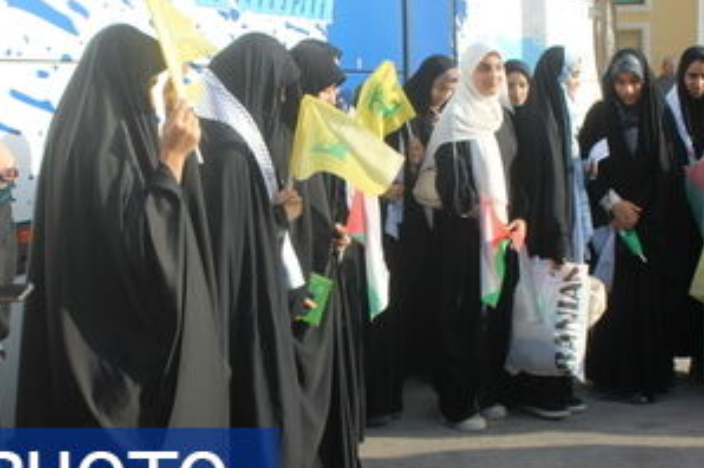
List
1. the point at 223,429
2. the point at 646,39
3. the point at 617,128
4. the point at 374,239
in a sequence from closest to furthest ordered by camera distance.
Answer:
the point at 223,429
the point at 374,239
the point at 617,128
the point at 646,39

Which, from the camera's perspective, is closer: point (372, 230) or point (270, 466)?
point (270, 466)

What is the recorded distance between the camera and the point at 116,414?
10.9 ft

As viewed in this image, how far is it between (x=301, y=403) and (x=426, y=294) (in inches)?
78.4

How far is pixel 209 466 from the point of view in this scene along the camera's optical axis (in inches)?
137

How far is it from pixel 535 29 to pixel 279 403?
599 cm

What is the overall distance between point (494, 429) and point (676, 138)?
1.96 m

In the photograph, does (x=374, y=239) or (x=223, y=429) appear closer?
(x=223, y=429)

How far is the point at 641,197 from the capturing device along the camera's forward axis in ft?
21.5

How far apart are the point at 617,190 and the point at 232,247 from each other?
3.35 metres

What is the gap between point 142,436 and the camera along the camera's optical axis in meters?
3.38

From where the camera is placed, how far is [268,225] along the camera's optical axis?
3915 mm

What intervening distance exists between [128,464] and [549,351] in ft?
9.97

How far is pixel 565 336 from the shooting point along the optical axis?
5887 millimetres

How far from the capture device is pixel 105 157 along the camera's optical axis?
3.27 m

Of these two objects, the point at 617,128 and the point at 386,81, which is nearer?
the point at 386,81

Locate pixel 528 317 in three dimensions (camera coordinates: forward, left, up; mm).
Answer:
(6036, -888, -424)

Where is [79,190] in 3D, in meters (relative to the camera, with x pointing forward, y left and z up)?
(3.29, 0.76, 0.12)

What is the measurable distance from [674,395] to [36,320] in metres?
4.29

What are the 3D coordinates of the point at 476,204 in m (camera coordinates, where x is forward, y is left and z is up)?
(5.80, -0.60, 0.14)

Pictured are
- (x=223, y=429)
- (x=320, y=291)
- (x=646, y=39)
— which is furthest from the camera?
(x=646, y=39)

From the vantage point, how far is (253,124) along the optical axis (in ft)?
13.3

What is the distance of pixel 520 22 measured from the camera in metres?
8.91
